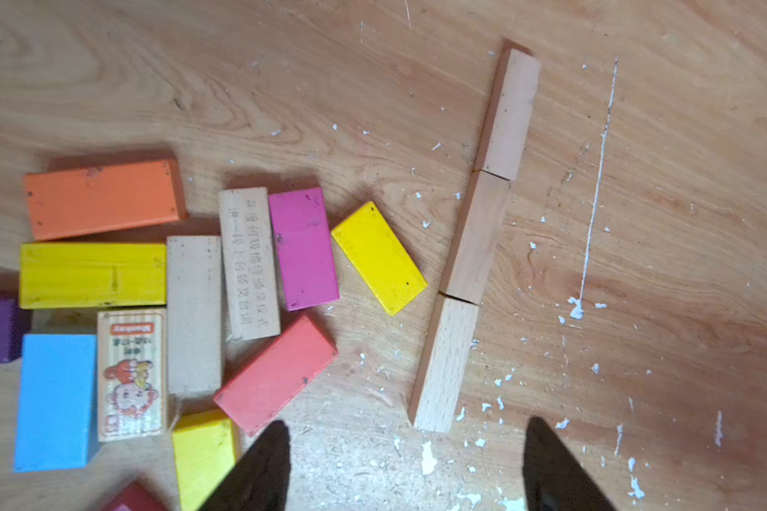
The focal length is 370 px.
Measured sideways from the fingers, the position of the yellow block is 1.6 cm left.
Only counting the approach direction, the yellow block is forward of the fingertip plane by 12.4 cm.
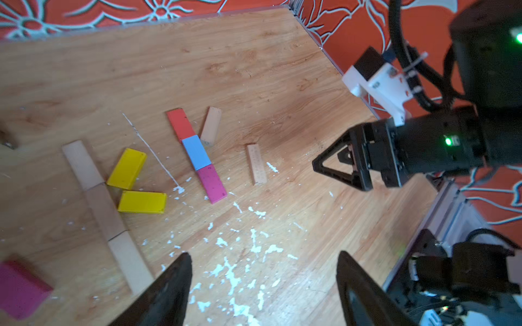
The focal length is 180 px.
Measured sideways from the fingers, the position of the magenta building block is 9.0 cm left.
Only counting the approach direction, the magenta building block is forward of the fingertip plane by 19.7 cm.
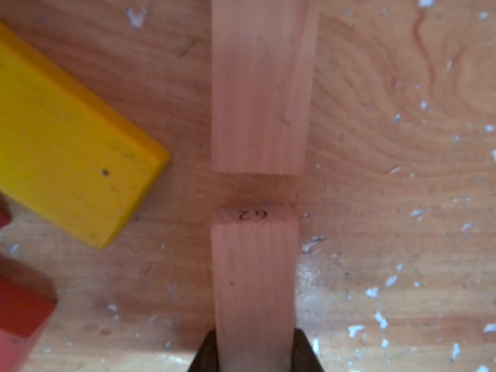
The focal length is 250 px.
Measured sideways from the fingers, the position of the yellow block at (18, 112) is 5.4 cm left.
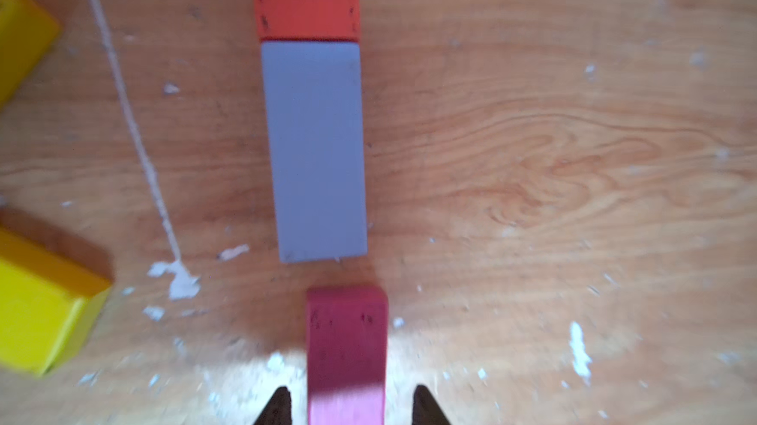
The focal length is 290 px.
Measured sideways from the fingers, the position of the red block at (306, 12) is 1.3 cm left.
